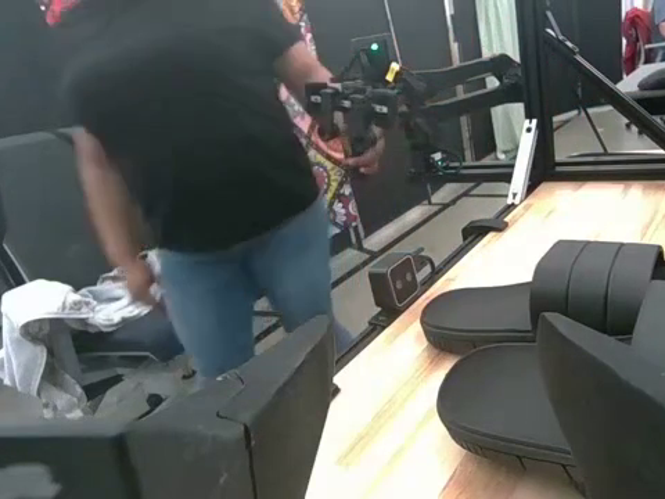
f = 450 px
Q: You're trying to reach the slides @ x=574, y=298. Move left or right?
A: For the slides @ x=574, y=298, it's right.
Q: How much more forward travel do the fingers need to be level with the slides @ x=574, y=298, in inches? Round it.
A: Approximately 7 inches.
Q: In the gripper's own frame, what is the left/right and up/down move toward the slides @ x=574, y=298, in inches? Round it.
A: It's 4 inches right and 3 inches down.
